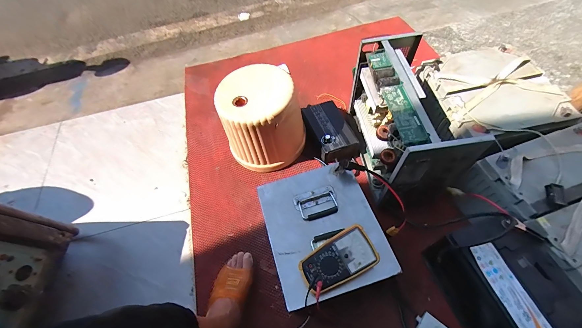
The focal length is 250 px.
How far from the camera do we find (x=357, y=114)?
88.3 cm

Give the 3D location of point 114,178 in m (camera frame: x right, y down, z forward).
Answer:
(-0.679, 0.054, 0.982)

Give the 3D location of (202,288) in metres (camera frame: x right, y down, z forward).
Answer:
(-0.255, 0.357, 0.733)

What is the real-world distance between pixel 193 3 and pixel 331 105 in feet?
3.96

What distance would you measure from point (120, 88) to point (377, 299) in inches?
53.73

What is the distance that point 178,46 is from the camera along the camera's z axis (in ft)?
4.60

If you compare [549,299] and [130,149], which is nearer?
[549,299]

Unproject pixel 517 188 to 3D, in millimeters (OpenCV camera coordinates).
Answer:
(528, 58, 594)

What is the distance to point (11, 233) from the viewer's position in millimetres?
621

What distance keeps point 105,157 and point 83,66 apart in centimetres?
74.6

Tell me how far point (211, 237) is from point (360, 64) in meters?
0.71

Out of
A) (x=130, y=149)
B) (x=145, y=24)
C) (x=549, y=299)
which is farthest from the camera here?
(x=145, y=24)

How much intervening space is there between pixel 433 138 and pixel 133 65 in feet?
4.67

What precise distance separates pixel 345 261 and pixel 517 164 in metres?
0.48

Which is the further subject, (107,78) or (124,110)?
(107,78)

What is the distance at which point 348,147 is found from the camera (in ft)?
2.82

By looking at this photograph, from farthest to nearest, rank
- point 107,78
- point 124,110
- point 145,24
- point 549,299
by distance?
point 145,24, point 107,78, point 124,110, point 549,299

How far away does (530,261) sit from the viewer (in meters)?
0.54

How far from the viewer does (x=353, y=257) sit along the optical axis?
0.54 m

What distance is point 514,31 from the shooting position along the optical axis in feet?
3.99

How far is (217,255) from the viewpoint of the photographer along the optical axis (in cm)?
77.4

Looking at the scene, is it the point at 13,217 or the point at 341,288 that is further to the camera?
the point at 13,217

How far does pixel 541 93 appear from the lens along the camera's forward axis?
28.96 inches
